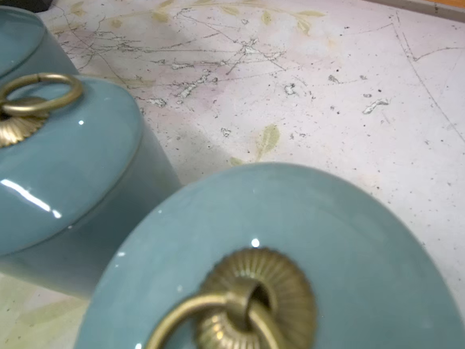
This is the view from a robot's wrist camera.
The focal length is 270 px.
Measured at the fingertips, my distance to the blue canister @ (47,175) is 3.3 in.
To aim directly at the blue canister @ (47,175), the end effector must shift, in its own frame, up.
